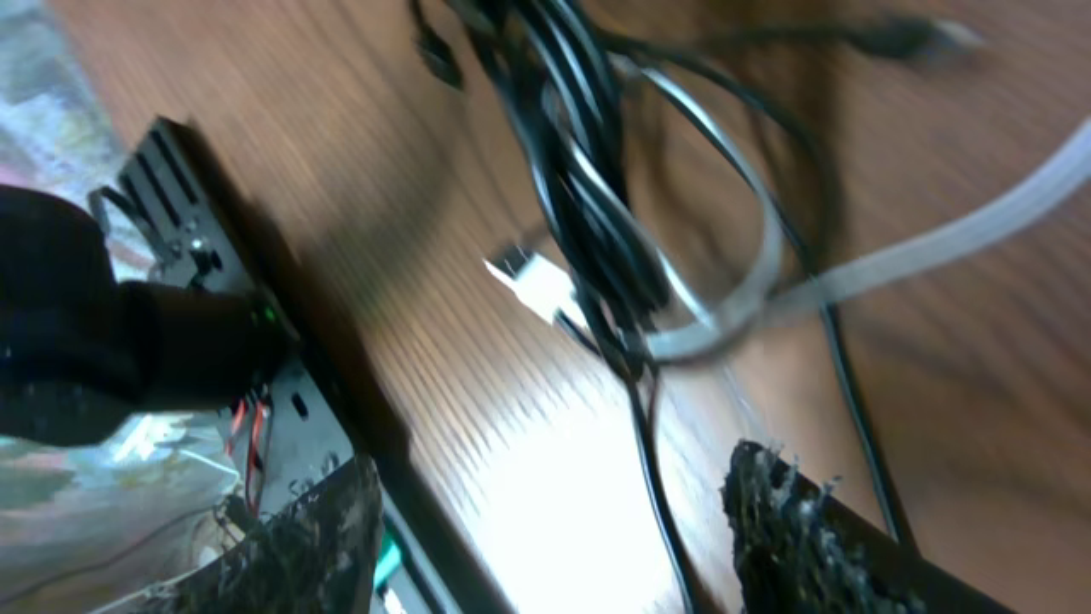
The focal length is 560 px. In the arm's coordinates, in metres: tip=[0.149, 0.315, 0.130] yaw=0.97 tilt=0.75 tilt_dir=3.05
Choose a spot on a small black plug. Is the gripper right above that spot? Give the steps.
Small black plug: pixel (433, 48)
Going straight down, the gripper lands at: (689, 461)
Gap right in the image ~ -0.127 m
Gap up in the image ~ 0.219 m
Image right, in the arm's axes = (cos(yaw), sin(yaw)) = (cos(0.97), sin(0.97)) = (0.565, 0.825)
Image up, in the arm's axes = (-sin(yaw), cos(yaw)) = (-0.825, 0.565)
Move = gap right * image right + gap up * image up = -0.127 * (0.565, 0.825) + 0.219 * (-0.825, 0.565) = (-0.252, 0.019) m
New position = tip + move = (0.149, 0.315) + (-0.252, 0.019) = (-0.103, 0.334) m
Length of the move = sqrt((-0.252)**2 + 0.019**2) = 0.253 m
Lined up (within 0.02 m)? 0.253 >= 0.02, so no
